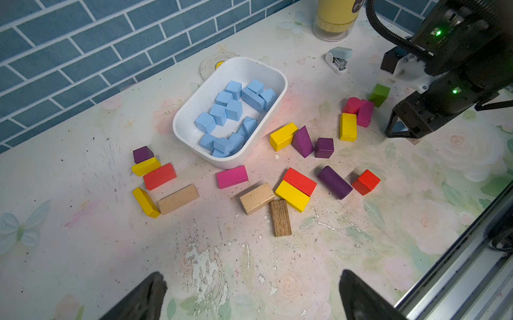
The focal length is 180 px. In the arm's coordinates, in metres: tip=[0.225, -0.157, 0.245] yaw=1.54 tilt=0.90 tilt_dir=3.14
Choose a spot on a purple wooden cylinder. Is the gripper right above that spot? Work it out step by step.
Purple wooden cylinder: pixel (339, 187)
Spot straight below the gripper: (255, 264)
Offset right in the picture ~ 0.153 m
Offset up in the picture ~ 0.117 m
Picture right, in the arm's axes = (cos(yaw), sin(yaw)) = (cos(1.54), sin(1.54)) = (0.031, 1.000)
Picture up, in the arm's axes = (-sin(yaw), cos(yaw)) = (-1.000, 0.031)
Move = offset right * picture right + offset up * picture up = 0.153 * (0.031, 1.000) + 0.117 * (-1.000, 0.031) = (-0.112, 0.157) m
Target = tip + move = (0.225, -0.157) + (-0.112, 0.157) = (0.113, 0.000) m
Distance to move = sqrt((-0.112)**2 + 0.157**2) = 0.193 m
Lined up (within 0.02 m)? 0.193 >= 0.02, so no
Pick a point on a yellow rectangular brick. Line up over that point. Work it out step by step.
Yellow rectangular brick: pixel (287, 192)
Spot straight below the gripper: (255, 264)
Offset right in the picture ~ 0.063 m
Offset up in the picture ~ 0.114 m
Picture right, in the arm's axes = (cos(yaw), sin(yaw)) = (cos(1.54), sin(1.54)) = (0.031, 1.000)
Picture up, in the arm's axes = (-sin(yaw), cos(yaw)) = (-1.000, 0.031)
Move = offset right * picture right + offset up * picture up = 0.063 * (0.031, 1.000) + 0.114 * (-1.000, 0.031) = (-0.112, 0.067) m
Target = tip + move = (0.225, -0.157) + (-0.112, 0.067) = (0.113, -0.090) m
Distance to move = sqrt((-0.112)**2 + 0.067**2) = 0.131 m
Lined up before the move (within 0.02 m)? 0.131 >= 0.02, so no
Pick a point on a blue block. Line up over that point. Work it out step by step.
Blue block: pixel (205, 122)
Spot straight below the gripper: (255, 264)
Offset right in the picture ~ -0.104 m
Offset up in the picture ~ 0.260 m
Picture right, in the arm's axes = (cos(yaw), sin(yaw)) = (cos(1.54), sin(1.54)) = (0.031, 1.000)
Picture up, in the arm's axes = (-sin(yaw), cos(yaw)) = (-1.000, 0.031)
Move = offset right * picture right + offset up * picture up = -0.104 * (0.031, 1.000) + 0.260 * (-1.000, 0.031) = (-0.263, -0.096) m
Target = tip + move = (0.225, -0.157) + (-0.263, -0.096) = (-0.038, -0.253) m
Distance to move = sqrt((-0.263)**2 + (-0.096)**2) = 0.280 m
Lined up before the move (within 0.02 m)? 0.280 >= 0.02, so no
